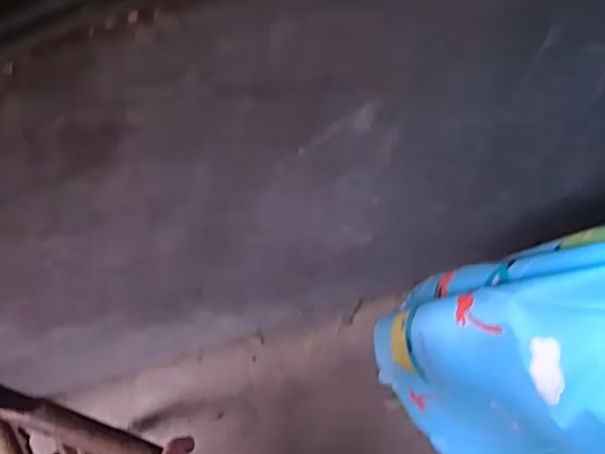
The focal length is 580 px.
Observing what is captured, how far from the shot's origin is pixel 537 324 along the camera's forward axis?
0.417 metres

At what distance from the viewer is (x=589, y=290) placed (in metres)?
0.360

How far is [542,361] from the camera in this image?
0.416 meters

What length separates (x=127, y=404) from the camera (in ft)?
3.834

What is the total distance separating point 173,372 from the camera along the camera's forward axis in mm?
1207

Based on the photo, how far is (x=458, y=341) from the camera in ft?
1.864

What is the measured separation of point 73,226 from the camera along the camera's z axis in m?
0.392
